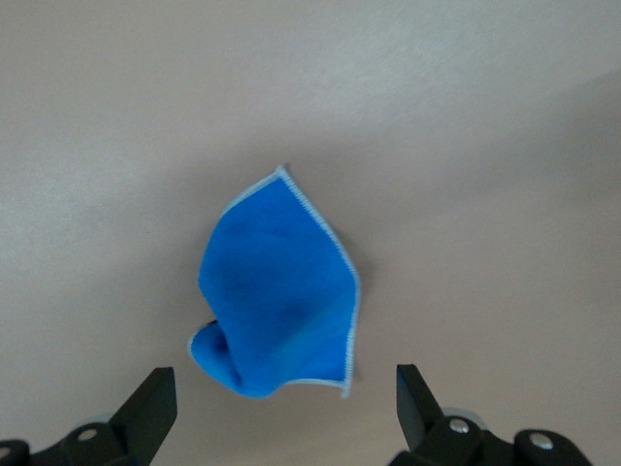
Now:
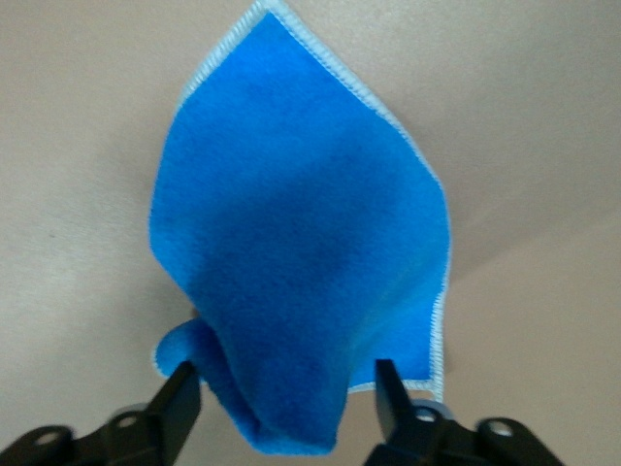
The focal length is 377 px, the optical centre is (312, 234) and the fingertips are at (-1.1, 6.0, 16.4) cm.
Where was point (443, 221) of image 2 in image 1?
[352, 292]
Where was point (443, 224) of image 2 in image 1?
[352, 294]
